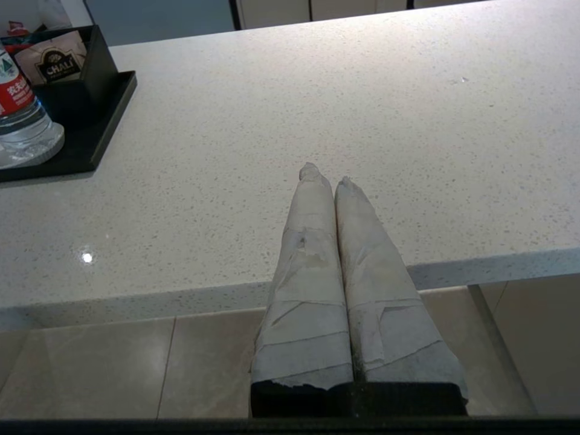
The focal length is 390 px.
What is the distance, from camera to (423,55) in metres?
0.598

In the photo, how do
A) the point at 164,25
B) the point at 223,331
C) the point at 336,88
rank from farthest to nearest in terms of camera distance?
the point at 164,25, the point at 223,331, the point at 336,88

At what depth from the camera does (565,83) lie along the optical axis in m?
0.503

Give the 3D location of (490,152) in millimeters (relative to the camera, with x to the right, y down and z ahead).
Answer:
(222, -72, 421)

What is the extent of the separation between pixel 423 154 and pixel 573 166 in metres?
0.151

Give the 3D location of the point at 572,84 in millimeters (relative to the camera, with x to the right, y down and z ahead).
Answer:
(374, -176, 499)

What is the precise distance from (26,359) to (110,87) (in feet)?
3.515

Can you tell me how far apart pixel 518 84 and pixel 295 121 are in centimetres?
30.6

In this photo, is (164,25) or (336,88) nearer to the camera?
(336,88)

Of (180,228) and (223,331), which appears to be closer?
(180,228)

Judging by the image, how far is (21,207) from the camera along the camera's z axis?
440mm

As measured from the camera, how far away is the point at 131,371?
3.867ft

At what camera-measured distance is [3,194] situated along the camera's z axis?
460 mm

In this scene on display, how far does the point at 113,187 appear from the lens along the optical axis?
44.8 cm

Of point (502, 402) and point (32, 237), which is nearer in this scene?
point (32, 237)

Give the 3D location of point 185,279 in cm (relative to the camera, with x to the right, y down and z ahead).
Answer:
(-9.1, 5.5, 34.5)

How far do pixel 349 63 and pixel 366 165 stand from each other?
10.15 inches

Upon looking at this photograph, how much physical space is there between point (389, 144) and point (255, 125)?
0.571ft

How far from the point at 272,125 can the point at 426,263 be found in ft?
0.892

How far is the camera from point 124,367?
1.190 m

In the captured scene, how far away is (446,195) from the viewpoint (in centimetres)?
38.2

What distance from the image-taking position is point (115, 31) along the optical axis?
178.4 cm

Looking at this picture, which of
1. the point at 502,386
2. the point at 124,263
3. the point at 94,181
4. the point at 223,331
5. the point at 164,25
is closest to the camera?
the point at 124,263
